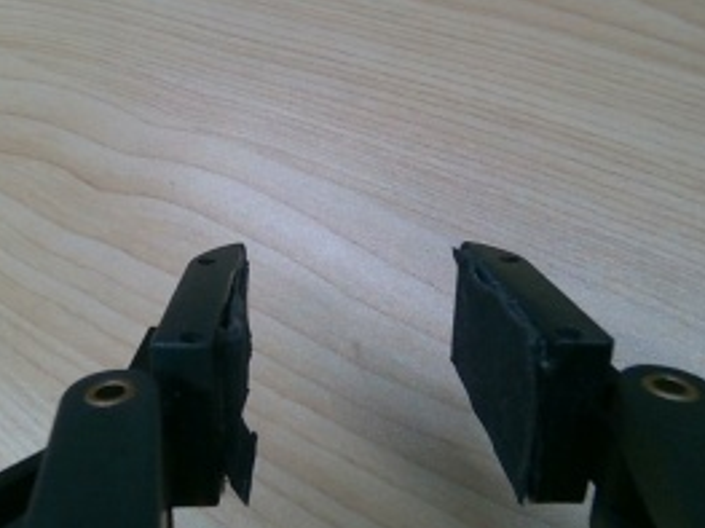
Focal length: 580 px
camera-to-point at 6,440 distance: 14 cm.
range to the point at 623,339: 13 cm.
the point at 564,215 distance from lens: 15 cm.
viewer distance to the point at 507,54: 18 cm.
camera proximity the point at 623,151 vs the point at 170,103: The point at 623,151.
